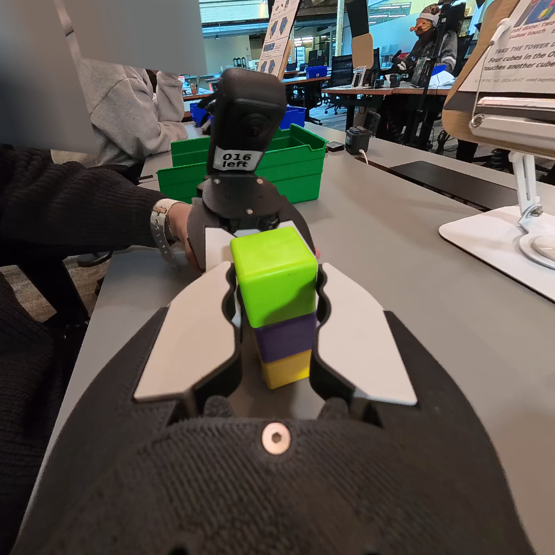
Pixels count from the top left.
### I'm wondering how far the spot at (226, 120) is from the grey table @ (390, 270). Report lengths in millimeters. No need to be exact. Just the number.
243

### Which is nearer in depth, the lime green cube @ (275, 276) or the grey table @ (390, 270)?
lime green cube

### For this image, determine the depth of the spot at (90, 285). Report lengths in millimeters. No need to be exact. Just the number.
1463

### If I'm looking through this camera, how far away is the yellow cube @ (285, 371) (millimeters)? No need to be exact. Just the number.
174

### Of the two, the spot at (512, 261) and the spot at (286, 329), which one is farther back?
spot at (512, 261)

### Depth order question: does the spot at (269, 47) come after the purple cube @ (285, 339) going away from the camera?
Yes

